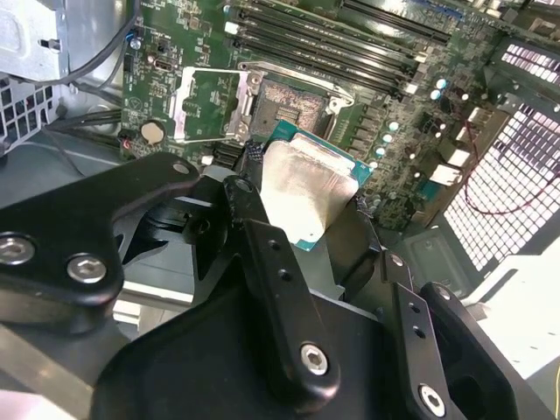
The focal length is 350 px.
Seen from the camera, the cover at pixel (206,105) lies at a depth of 12 inches.
Comparing the cpu at pixel (306,187) and the point at (113,105), the smaller distance from the camera belongs to the cpu at pixel (306,187).
The depth at the point at (38,129) is 12 inches.
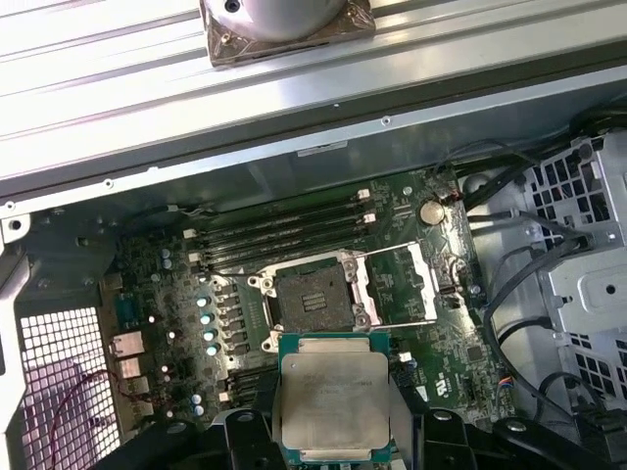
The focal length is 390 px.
Seen from the camera, the cpu cover at pixel (402,284) lies at a depth of 13 inches.
Comparing the point at (172,190) and the point at (317,266), the smaller distance from the camera belongs to the point at (172,190).
The depth at the round coin battery at pixel (428,210) is 13 inches.
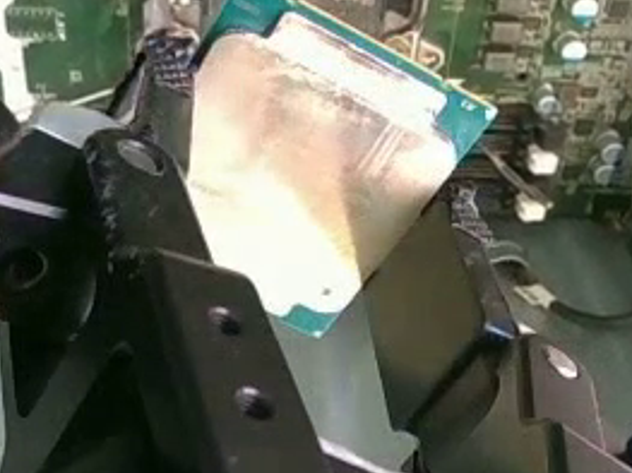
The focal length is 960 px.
Seen from the camera, the point at (145,111) lies at a depth of 5 inches.
Comparing the point at (390,390) and the point at (167,447), the smaller distance from the camera belongs to the point at (167,447).
The depth at the point at (613,318) is 13 inches.
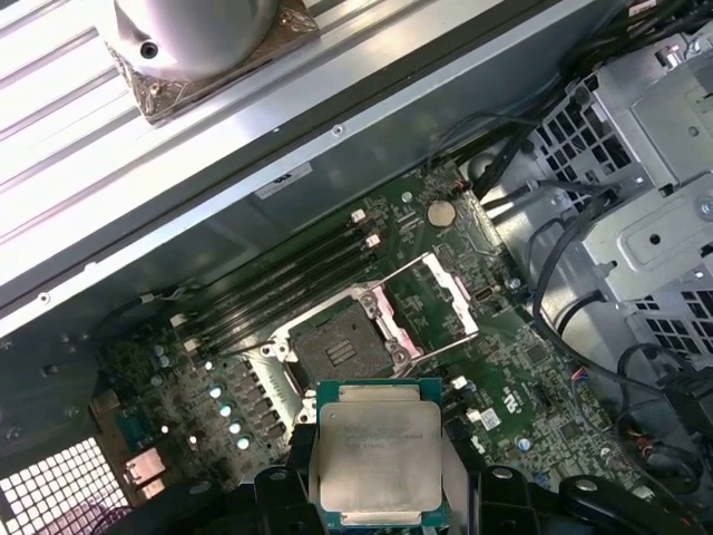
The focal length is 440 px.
Seen from the camera, the point at (419,339) lies at a depth of 13 inches.
Comparing the point at (636,256) and the point at (89,168), the smaller distance from the camera belongs to the point at (636,256).
The depth at the point at (641,266) is 9 inches.
